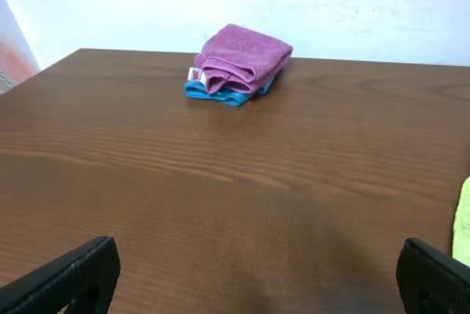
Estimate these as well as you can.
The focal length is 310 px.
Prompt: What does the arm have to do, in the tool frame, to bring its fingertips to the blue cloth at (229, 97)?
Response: 40 mm left; 66 mm down; 376 mm forward

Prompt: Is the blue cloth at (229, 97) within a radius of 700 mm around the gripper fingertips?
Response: yes

